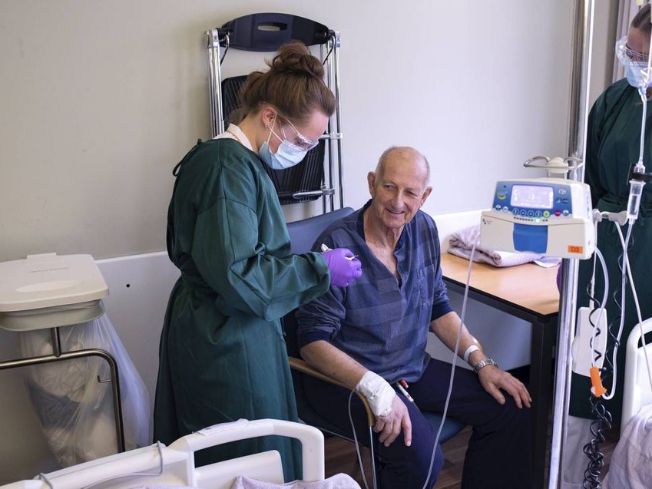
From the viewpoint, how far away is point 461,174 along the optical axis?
2.83m

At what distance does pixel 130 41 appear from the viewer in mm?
2104

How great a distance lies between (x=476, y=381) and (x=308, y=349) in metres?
0.52

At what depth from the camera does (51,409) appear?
1.73 metres

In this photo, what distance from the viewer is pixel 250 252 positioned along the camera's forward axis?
1371 millimetres

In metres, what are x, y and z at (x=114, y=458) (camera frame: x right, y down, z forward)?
(-0.34, 0.35, 1.06)

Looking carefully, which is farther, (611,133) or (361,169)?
(361,169)

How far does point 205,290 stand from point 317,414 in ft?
1.83

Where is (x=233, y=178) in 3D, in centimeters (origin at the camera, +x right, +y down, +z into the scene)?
(-20, -14, 138)

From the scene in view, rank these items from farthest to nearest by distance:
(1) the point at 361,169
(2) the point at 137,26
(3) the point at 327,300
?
(1) the point at 361,169
(2) the point at 137,26
(3) the point at 327,300

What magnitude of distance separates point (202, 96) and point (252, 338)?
108 cm

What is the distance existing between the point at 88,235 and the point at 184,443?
1257mm

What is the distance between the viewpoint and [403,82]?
2.60 metres

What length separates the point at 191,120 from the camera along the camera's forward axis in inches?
88.3

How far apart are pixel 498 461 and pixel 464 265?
94cm

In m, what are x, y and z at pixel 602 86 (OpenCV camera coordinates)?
(1.28, -0.73, 2.96)

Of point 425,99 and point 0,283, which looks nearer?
point 0,283

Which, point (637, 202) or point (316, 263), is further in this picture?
point (316, 263)

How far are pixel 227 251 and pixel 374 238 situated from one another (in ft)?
2.07

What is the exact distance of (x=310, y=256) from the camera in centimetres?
149

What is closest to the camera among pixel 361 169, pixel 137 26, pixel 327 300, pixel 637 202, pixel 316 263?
pixel 637 202

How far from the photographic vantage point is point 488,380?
186 centimetres

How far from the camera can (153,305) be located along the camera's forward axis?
2.27 m
